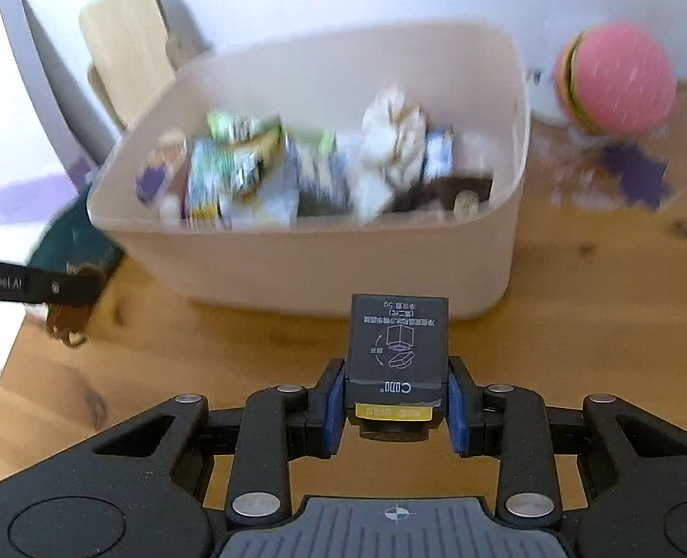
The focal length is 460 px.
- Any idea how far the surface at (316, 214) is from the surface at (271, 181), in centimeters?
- Close to 5.6 centimeters.
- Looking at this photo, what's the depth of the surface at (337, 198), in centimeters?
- I'd say 36.3 centimeters.
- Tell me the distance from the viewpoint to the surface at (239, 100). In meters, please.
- Estimated at 0.418 meters.
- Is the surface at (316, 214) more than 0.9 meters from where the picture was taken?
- no
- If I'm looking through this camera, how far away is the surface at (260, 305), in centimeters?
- The camera is 34.0 centimeters from the surface at (260, 305).
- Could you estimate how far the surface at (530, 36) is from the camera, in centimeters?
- Looks like 40.0 centimeters.
